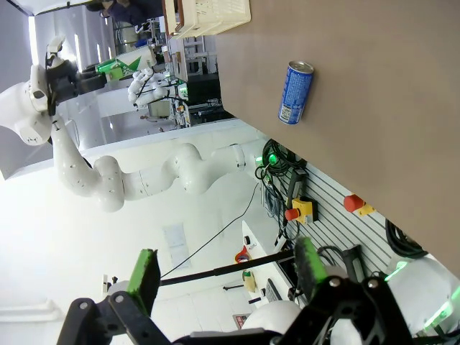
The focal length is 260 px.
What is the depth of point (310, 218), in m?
0.83
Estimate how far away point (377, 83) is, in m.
0.33
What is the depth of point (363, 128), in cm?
38.7
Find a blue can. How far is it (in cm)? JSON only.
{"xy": [295, 91], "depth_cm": 48.8}
